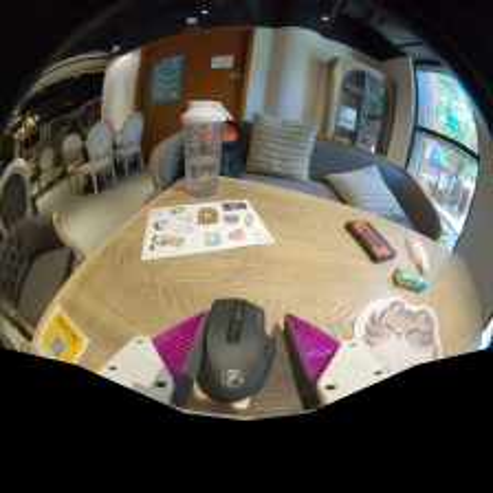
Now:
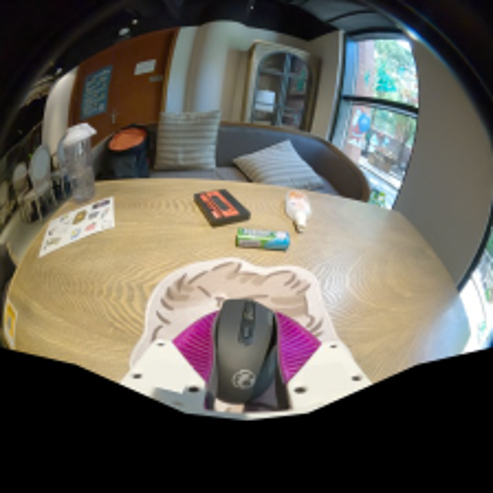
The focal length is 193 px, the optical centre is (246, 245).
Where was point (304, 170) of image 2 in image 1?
[390, 200]
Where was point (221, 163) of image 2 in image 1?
[313, 177]
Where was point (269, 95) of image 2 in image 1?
[351, 113]
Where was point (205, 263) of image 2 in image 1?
[382, 300]
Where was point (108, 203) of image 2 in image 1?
[246, 208]
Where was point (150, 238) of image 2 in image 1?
[327, 267]
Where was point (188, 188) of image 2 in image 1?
[328, 210]
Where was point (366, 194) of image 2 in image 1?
[437, 234]
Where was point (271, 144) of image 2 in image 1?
[361, 166]
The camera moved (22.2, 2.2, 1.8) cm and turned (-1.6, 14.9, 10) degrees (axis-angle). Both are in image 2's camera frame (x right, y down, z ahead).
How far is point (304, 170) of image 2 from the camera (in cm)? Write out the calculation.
Same point in image 1: (390, 200)
Lens distortion: too large to triangulate
Estimated depth: about 115.1 cm
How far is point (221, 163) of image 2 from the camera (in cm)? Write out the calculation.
Same point in image 1: (313, 177)
Lens distortion: too large to triangulate
Estimated depth: about 126.4 cm
